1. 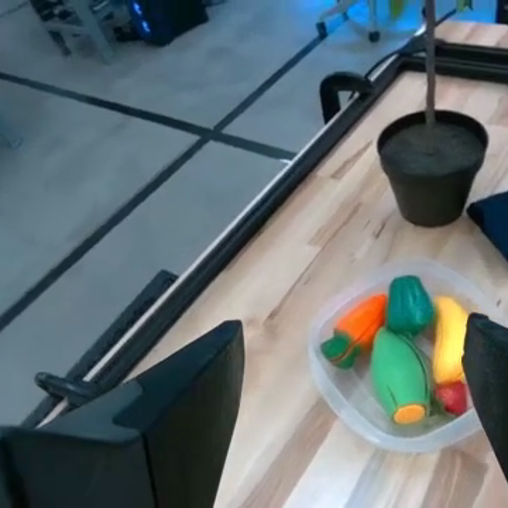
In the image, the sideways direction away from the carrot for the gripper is left.
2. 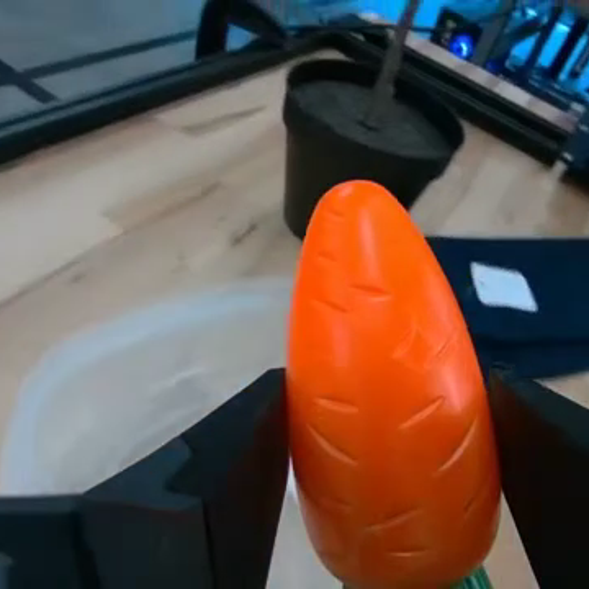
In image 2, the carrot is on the right.
